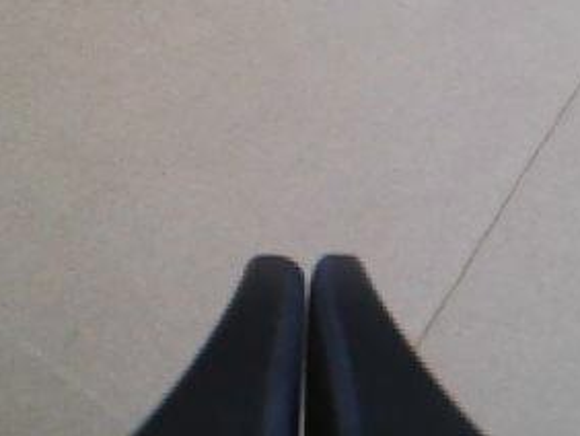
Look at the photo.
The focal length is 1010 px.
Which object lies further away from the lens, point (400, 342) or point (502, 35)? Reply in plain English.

Looking at point (400, 342) and point (502, 35), the one further back is point (502, 35).

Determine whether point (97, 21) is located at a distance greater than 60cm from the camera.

No

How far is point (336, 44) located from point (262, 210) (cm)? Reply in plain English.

Between point (336, 44) and point (262, 210), the distance is 5.6cm.

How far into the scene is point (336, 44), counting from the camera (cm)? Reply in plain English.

The camera is separated from point (336, 44) by 29.1cm.

